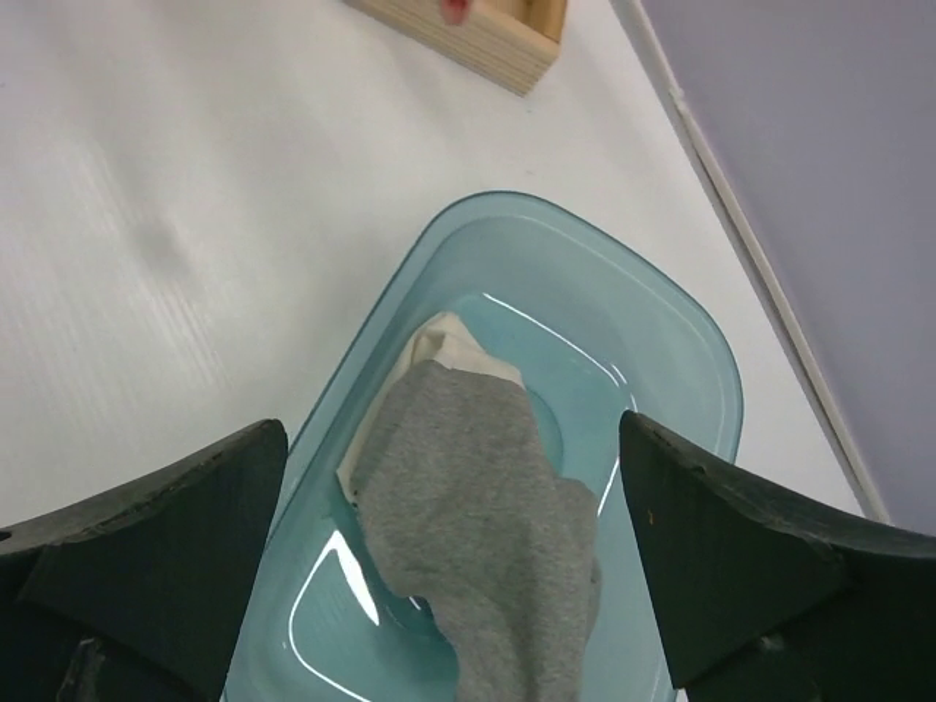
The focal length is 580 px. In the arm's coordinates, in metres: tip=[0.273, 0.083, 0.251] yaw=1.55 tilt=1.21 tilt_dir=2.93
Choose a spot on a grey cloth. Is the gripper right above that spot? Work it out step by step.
Grey cloth: pixel (476, 530)
Spot straight below the gripper: (290, 488)
Error right in the picture ≈ 0.094 m
Error up in the picture ≈ -0.024 m
Picture right, in the arm's axes = (cos(yaw), sin(yaw)) = (cos(1.55), sin(1.55)) = (0.021, 1.000)
Picture up, in the arm's axes = (-sin(yaw), cos(yaw)) = (-1.000, 0.021)
Move = error right × picture right + error up × picture up = 0.094 × (0.021, 1.000) + (-0.024) × (-1.000, 0.021) = (0.026, 0.093) m
New position = tip + move = (0.273, 0.083) + (0.026, 0.093) = (0.299, 0.176) m
Distance to move = √(0.026² + 0.093²) = 0.097 m
Lined up (within 0.02 m)? 0.097 ≥ 0.02, so no
